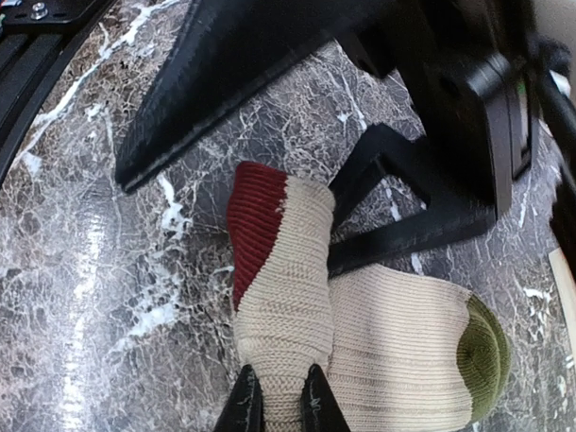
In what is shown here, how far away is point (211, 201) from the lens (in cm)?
13.5

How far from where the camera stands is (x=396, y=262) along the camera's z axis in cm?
15.0

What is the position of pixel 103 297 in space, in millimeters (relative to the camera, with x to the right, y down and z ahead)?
(-67, 30, 102)

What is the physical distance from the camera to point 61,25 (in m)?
0.154

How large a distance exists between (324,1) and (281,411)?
0.272 ft

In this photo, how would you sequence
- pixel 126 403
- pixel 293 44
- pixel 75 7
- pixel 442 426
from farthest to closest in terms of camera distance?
1. pixel 75 7
2. pixel 442 426
3. pixel 126 403
4. pixel 293 44

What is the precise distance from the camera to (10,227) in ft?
0.326

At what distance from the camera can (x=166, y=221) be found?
12.5 centimetres

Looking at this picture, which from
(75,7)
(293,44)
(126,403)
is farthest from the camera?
(75,7)

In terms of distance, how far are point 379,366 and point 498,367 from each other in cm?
6.1

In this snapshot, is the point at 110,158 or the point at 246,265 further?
the point at 110,158

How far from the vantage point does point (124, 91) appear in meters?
0.150

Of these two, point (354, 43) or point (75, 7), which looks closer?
point (354, 43)

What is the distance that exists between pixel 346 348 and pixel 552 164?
35.9 cm

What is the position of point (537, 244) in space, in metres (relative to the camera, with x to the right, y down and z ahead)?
(0.197, 0.022, 0.202)

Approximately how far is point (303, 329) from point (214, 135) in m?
0.106

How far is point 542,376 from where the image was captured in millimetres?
144

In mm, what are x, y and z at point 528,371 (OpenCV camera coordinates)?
(146, 94, 143)

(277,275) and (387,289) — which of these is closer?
(277,275)

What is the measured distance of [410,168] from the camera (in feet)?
0.386

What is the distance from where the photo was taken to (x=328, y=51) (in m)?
0.229

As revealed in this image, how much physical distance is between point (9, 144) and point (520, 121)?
204 mm

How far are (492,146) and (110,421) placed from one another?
5.58 inches
